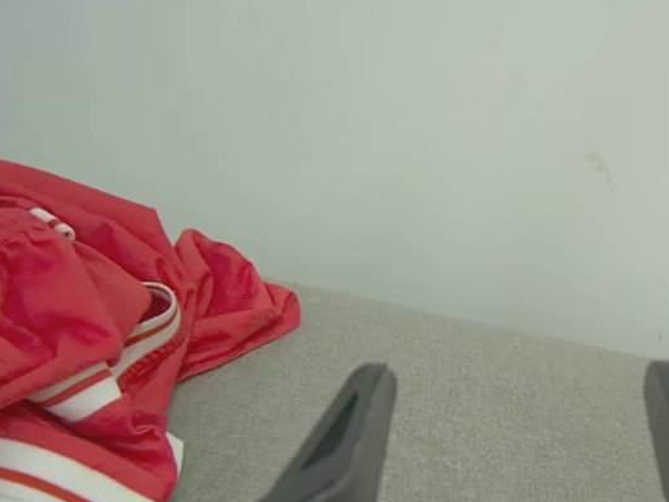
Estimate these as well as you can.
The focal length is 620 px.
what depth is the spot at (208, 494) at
0.254 m

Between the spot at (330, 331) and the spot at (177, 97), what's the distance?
0.395 m

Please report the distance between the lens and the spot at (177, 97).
0.694 m

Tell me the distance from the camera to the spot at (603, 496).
0.258 m

